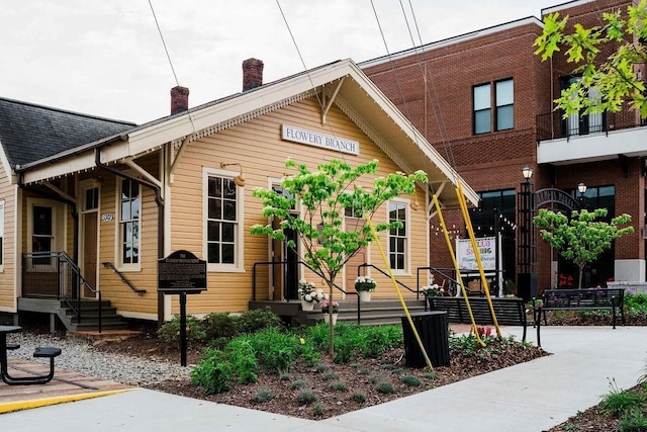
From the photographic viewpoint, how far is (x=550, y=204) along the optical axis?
27.0 metres

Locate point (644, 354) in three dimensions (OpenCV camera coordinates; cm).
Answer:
(528, 228, 1090)

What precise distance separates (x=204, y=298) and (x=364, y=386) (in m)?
6.03

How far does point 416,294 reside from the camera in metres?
18.0

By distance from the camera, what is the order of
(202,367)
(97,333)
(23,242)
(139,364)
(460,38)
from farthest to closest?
(460,38) > (23,242) > (97,333) > (139,364) > (202,367)

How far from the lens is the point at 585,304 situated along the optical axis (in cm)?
1584

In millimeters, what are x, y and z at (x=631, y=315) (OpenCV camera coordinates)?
(7695, 2477, 16562)

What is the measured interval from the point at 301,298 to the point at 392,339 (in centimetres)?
294

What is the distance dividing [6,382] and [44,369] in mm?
1526

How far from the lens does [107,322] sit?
1351cm

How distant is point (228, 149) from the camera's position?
14289mm

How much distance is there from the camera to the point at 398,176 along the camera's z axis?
1044cm

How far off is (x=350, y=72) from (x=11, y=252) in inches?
362

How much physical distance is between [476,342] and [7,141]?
12.0 metres

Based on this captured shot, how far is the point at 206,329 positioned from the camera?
11969mm

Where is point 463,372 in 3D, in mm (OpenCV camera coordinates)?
(1980, 2215, 9367)

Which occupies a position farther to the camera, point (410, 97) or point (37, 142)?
point (410, 97)

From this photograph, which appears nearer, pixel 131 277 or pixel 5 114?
pixel 131 277

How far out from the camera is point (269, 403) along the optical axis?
751 cm

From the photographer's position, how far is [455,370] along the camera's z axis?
9.43 metres

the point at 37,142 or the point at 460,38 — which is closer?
the point at 37,142

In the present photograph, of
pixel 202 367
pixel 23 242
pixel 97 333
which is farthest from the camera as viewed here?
pixel 23 242

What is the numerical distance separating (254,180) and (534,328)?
298 inches
